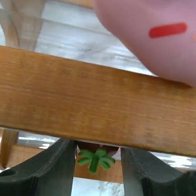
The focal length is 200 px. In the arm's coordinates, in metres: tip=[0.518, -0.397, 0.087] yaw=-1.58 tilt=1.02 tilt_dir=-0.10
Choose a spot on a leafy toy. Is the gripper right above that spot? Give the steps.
Leafy toy: at (94, 162)
Going straight down, the gripper lands at: (98, 134)
Gap right in the picture ≈ -0.004 m
Gap up in the picture ≈ -0.018 m
Picture right, in the arm's axes = (cos(yaw), sin(yaw)) = (cos(-1.58), sin(-1.58)) = (-0.009, -1.000)
Picture up, in the arm's axes = (-sin(yaw), cos(yaw)) = (1.000, -0.009)
Move = gap right × picture right + gap up × picture up = -0.004 × (-0.009, -1.000) + (-0.018) × (1.000, -0.009) = (-0.018, 0.004) m
Goal = tip + move = (0.518, -0.397) + (-0.018, 0.004) = (0.500, -0.393) m
Distance to move = √((-0.018)² + 0.004²) = 0.018 m
Lined up (within 0.02 m)? 0.018 < 0.02, so yes
